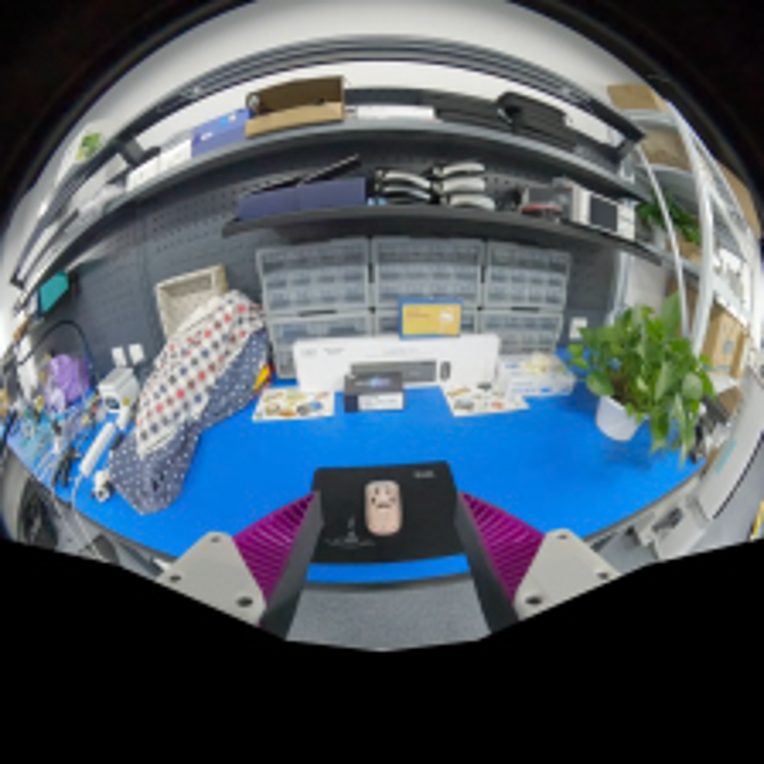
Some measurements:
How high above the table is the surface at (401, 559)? It's 0 mm up.
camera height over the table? It's 435 mm up.
